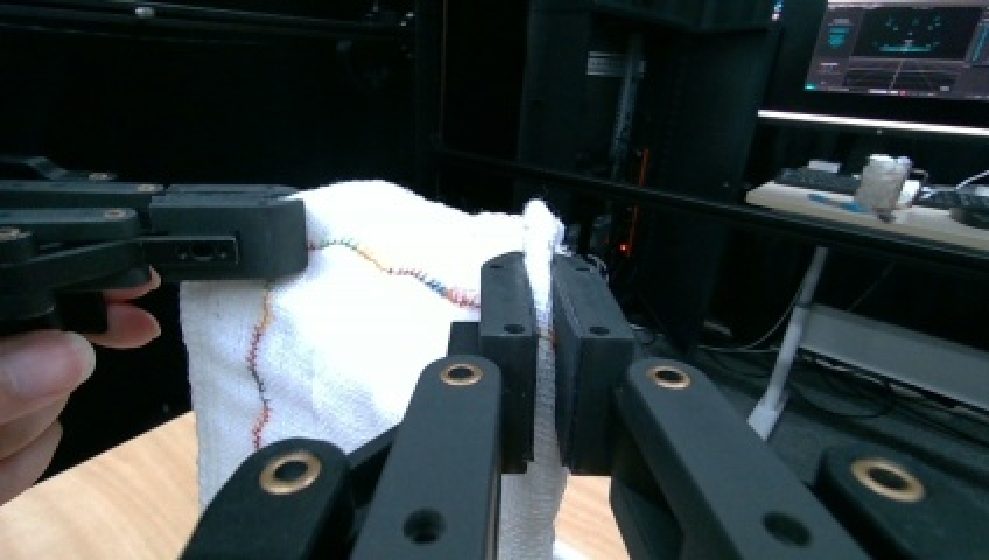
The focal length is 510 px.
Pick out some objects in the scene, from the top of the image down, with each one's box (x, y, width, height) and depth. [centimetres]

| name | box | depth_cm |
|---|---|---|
| computer monitor | [760, 0, 229, 142] | 121.5 |
| black keyboard | [774, 168, 87, 28] | 120.5 |
| black keyboard | [917, 191, 72, 21] | 108.9 |

